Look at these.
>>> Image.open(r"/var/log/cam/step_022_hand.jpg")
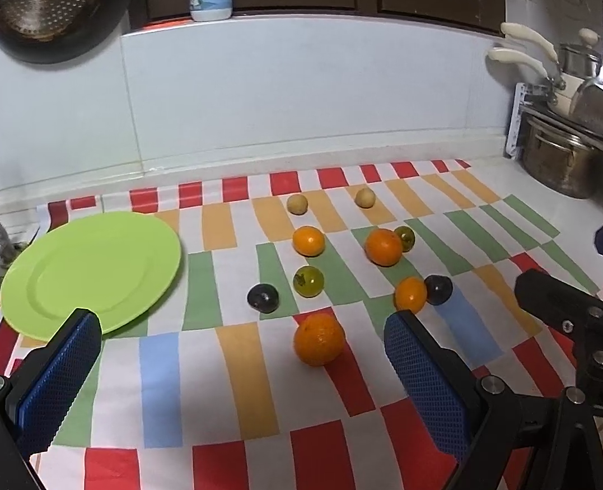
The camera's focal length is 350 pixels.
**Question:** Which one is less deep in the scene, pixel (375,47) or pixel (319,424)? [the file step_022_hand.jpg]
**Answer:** pixel (319,424)

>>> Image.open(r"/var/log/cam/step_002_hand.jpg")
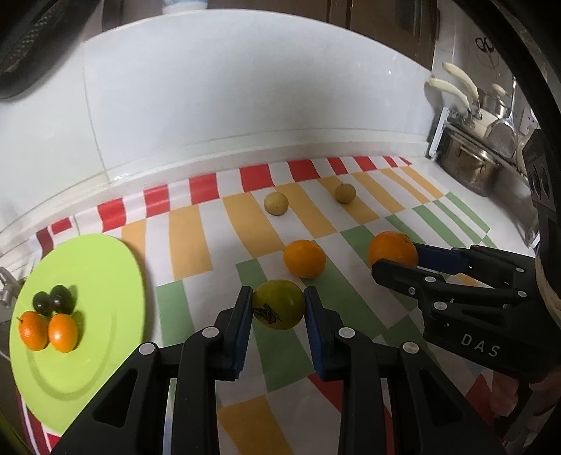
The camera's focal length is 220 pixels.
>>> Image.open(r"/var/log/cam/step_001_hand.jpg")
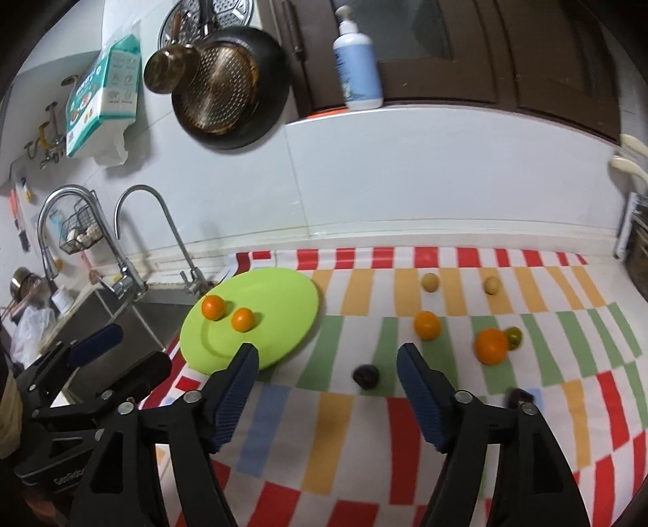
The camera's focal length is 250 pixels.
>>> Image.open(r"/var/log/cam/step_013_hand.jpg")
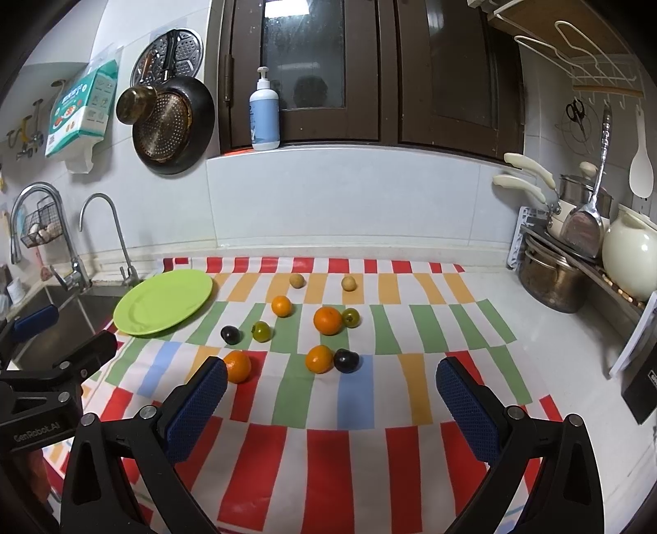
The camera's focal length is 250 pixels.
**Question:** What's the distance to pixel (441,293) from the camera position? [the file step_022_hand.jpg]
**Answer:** 12.1 in

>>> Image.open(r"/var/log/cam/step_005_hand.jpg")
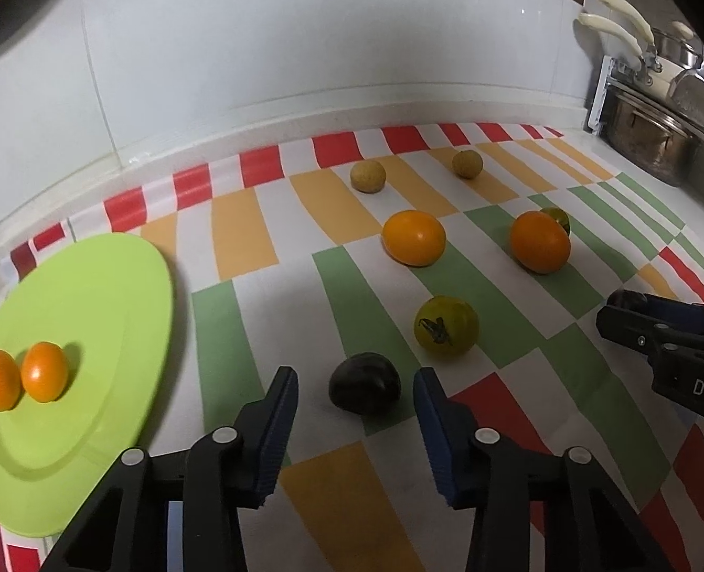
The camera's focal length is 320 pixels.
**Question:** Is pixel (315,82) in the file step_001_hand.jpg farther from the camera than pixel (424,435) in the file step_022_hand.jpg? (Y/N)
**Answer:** Y

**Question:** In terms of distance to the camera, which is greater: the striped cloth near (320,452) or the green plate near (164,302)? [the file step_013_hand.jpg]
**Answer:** the green plate

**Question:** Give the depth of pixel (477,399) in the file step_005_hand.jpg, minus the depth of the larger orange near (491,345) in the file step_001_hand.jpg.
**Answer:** -3.3 in

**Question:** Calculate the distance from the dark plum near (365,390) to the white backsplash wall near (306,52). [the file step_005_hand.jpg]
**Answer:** 11.3 in

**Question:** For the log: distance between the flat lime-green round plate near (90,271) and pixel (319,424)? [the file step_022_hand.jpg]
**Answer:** 11.4 in

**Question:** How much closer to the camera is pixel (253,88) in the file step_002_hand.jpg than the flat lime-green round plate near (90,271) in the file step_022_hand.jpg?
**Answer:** 4.0 in

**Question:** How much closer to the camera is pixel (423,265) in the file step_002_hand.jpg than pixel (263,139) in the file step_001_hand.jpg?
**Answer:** 8.0 in

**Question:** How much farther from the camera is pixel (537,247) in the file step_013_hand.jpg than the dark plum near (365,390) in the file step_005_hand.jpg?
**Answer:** 10.8 in

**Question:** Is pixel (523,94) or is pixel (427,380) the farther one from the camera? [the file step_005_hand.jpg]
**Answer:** pixel (523,94)

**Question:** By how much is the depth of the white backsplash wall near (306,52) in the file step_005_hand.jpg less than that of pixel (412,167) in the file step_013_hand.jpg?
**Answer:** 8.5 in

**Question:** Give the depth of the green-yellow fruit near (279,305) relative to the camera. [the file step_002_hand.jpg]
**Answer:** 4.2 in

